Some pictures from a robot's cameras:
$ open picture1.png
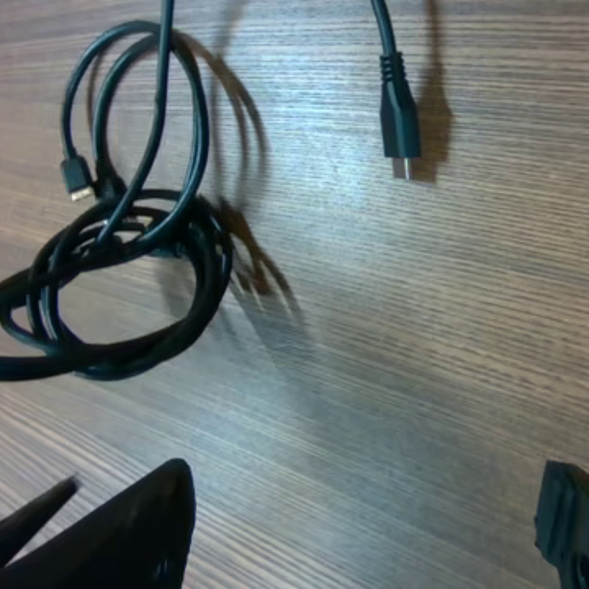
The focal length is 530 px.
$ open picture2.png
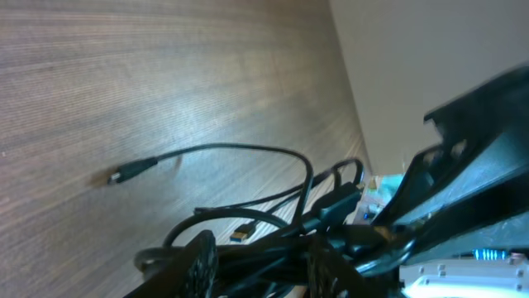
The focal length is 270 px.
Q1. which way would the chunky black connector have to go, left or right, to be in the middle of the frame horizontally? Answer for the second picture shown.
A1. right

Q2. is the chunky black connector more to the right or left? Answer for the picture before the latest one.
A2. right

